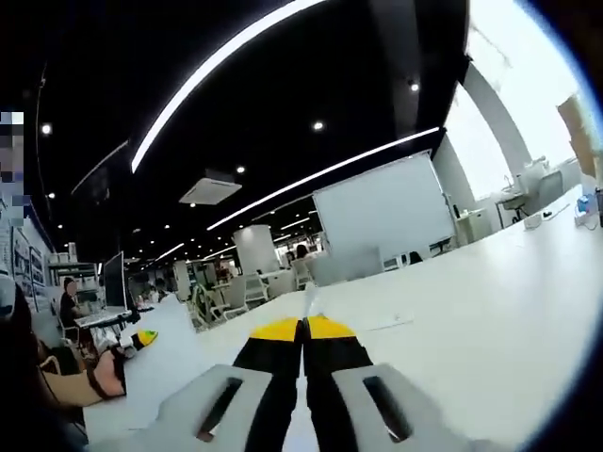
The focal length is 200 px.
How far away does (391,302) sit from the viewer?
20.02 inches

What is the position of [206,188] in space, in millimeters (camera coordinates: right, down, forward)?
(-1674, -706, 3166)

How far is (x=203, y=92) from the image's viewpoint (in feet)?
5.804

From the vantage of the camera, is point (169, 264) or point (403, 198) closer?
point (403, 198)

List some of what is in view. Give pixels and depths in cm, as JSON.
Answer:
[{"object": "big white board", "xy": [383, 207], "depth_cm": 122.3}]

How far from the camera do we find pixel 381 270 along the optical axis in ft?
3.277

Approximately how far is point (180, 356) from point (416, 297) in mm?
591

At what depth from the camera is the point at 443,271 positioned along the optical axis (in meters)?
0.570

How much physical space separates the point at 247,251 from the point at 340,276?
14.210ft

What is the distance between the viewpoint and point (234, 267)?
511.6cm

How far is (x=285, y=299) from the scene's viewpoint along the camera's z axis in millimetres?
1024

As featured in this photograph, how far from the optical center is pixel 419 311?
0.375m

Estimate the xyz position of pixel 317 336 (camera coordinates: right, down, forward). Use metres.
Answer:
(0.008, 0.053, 0.087)

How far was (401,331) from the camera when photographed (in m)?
0.323

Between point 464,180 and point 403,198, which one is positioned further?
point 464,180

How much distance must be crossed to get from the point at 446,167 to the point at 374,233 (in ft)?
14.742

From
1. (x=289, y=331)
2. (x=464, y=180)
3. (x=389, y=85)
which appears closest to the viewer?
(x=289, y=331)

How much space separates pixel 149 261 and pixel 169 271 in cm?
75.1
